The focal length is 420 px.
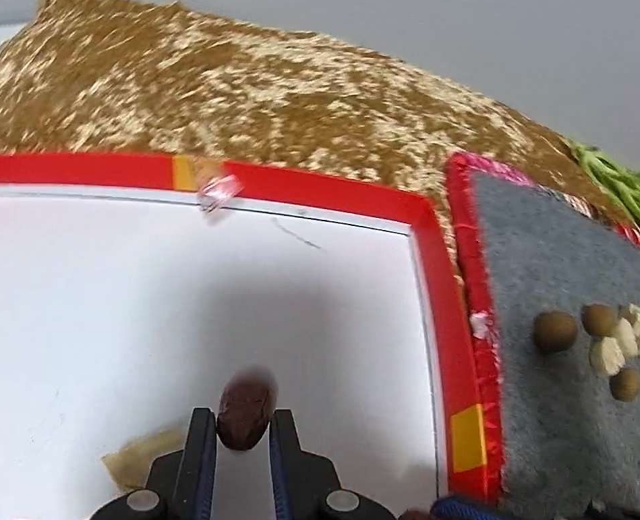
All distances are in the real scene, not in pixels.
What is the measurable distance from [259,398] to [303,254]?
3.99 inches

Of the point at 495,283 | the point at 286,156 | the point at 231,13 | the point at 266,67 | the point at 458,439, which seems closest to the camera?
the point at 458,439

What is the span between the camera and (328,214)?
21.9cm

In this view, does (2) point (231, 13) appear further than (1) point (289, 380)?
Yes

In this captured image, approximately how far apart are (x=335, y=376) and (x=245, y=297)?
0.053m

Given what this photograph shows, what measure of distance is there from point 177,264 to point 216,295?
0.081 feet

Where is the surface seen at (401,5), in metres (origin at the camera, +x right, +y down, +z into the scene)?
(0.081, -0.222, 0.312)

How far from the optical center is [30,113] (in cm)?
22.4

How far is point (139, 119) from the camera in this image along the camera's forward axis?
233 mm

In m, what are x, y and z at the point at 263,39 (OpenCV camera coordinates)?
(-0.039, -0.185, 0.312)

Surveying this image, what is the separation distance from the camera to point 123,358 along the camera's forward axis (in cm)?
15.2

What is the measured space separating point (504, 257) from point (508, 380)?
0.076 metres

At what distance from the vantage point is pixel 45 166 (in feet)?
0.593

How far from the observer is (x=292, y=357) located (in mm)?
172

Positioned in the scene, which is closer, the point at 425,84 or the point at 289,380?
the point at 289,380

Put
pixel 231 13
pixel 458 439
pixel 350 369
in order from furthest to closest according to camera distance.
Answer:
1. pixel 231 13
2. pixel 350 369
3. pixel 458 439

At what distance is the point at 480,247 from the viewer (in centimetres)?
23.0

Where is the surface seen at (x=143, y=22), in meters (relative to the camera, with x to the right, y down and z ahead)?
(-0.138, -0.211, 0.294)

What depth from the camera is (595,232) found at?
0.929 ft

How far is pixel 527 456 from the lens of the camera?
164 millimetres

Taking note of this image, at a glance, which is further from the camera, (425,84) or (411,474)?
(425,84)

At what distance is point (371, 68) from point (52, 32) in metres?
0.276

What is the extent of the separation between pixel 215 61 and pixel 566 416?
32.3cm
